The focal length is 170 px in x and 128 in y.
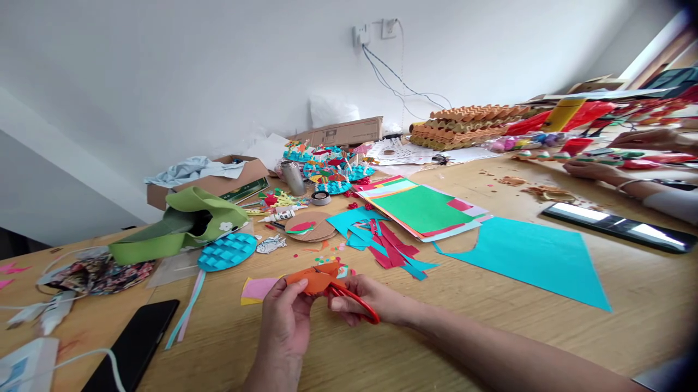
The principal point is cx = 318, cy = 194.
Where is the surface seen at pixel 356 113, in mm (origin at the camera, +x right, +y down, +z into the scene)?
(200, -569, 898)

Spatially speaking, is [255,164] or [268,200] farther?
[255,164]

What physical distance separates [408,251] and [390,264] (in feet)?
0.191

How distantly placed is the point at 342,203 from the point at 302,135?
2.237 ft

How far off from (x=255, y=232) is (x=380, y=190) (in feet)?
1.491

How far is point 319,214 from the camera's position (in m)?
0.534

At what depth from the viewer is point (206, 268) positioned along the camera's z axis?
1.347 feet

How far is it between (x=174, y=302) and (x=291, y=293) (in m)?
0.310

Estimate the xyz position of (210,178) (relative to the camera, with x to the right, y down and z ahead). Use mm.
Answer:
(-363, -76, 575)

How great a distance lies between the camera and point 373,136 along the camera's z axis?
782 mm

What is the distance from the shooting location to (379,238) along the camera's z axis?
42.0 cm

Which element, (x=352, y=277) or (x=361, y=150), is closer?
(x=352, y=277)

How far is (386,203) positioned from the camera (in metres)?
0.524

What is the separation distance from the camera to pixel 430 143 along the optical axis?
885 mm

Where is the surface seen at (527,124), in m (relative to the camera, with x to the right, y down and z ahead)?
(0.995, -0.448, 0.812)

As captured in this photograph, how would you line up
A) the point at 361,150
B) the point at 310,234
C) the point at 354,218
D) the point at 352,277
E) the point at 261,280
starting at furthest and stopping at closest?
the point at 361,150, the point at 354,218, the point at 310,234, the point at 261,280, the point at 352,277

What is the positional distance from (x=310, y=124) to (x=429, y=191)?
0.832m

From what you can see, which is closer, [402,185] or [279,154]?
[402,185]

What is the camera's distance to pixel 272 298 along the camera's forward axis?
0.250 meters

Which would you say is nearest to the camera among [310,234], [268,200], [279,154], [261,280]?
[261,280]

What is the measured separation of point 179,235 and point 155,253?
0.054 m

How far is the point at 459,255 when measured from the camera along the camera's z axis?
1.154ft

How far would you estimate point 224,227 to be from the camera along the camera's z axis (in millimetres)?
455
